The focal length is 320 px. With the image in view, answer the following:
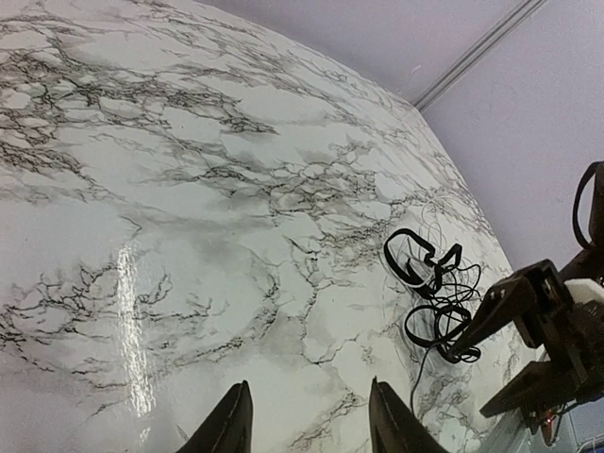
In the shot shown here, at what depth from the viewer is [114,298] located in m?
0.151

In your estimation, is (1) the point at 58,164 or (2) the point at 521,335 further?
(2) the point at 521,335

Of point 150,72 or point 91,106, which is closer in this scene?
point 91,106

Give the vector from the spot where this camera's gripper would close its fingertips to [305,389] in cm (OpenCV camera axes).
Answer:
(-0.3, 4.9, 9.8)

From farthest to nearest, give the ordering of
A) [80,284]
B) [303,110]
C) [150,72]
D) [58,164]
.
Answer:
[303,110], [150,72], [58,164], [80,284]

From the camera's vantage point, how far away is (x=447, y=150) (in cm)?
79.7

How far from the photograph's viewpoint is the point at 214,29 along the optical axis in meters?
0.386

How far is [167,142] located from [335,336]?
0.658 ft

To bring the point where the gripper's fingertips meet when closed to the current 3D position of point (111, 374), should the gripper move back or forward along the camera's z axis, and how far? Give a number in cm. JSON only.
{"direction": "forward", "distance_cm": 3.7}

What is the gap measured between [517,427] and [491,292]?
0.265 m

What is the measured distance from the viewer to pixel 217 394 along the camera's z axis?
0.158m

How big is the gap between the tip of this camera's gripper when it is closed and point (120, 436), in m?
0.106

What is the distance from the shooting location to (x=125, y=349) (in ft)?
0.463

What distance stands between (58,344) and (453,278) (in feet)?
1.382

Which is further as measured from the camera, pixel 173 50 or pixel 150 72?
pixel 173 50

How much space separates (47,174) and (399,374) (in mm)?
306

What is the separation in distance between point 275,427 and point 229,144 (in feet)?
0.748

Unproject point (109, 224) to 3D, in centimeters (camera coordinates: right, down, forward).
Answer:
(-12.2, -0.5, 17.1)

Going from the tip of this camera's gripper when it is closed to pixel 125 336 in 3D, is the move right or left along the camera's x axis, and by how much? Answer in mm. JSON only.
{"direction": "left", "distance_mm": 99}

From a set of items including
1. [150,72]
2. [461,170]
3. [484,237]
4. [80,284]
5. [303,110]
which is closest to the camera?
[80,284]

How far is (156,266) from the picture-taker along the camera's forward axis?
177 millimetres

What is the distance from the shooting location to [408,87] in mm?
780

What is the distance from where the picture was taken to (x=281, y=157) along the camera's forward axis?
309mm

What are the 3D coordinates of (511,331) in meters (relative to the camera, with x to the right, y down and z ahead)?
(0.335, 0.164, 0.436)

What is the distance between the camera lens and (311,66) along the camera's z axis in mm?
508

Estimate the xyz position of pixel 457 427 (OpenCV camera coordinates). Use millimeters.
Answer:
(147, 193, 250)

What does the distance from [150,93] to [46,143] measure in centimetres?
11.2
